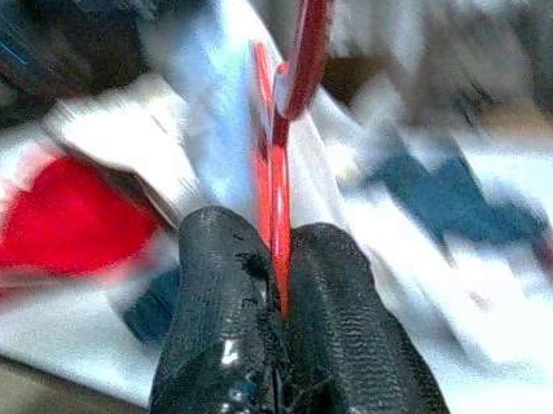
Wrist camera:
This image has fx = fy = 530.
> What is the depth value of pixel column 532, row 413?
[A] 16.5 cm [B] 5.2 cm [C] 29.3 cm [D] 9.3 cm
[C]
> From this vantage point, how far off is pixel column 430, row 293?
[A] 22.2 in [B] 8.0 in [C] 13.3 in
[C]
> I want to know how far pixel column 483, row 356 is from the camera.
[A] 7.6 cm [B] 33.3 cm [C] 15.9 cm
[B]
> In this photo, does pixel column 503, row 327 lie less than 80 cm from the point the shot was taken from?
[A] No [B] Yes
[B]
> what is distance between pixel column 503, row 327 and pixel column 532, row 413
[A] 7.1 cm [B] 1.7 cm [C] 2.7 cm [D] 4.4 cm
[A]
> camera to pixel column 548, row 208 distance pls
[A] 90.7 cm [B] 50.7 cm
[B]
